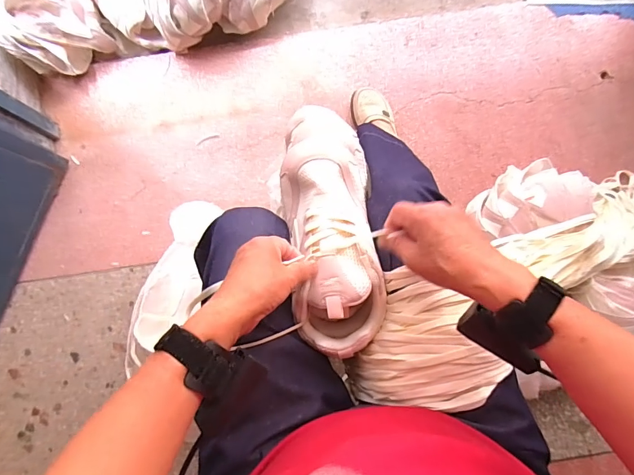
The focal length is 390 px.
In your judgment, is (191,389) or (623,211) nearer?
(191,389)

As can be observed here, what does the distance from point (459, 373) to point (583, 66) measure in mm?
892

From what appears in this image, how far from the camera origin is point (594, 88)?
0.89 m

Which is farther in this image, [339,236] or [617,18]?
[617,18]

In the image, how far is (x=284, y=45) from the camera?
3.079ft

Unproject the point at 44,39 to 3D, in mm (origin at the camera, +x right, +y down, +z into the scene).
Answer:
(-586, -428, 860)

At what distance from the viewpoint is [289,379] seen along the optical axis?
40.5 cm

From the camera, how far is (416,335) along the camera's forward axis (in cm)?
39.4

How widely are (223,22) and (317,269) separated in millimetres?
774

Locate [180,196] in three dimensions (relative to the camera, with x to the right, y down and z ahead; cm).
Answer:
(-30.8, -9.3, 89.4)

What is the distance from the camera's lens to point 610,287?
2.215 ft

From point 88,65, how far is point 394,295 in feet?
3.11

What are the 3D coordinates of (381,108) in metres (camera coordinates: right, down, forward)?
(0.143, -0.283, 0.842)

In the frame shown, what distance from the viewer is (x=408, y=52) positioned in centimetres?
92.0

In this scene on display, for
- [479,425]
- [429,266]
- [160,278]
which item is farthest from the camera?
[160,278]

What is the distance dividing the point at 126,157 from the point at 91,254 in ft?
0.77

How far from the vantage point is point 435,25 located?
0.93 m

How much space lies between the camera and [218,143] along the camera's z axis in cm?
91.2

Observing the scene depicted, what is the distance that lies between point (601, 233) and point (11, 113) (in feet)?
3.79

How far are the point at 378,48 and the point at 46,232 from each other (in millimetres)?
879

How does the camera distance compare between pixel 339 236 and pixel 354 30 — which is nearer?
pixel 339 236

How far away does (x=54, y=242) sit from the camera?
898mm

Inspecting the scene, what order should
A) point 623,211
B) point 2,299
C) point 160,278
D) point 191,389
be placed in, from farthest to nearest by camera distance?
point 2,299 → point 623,211 → point 160,278 → point 191,389
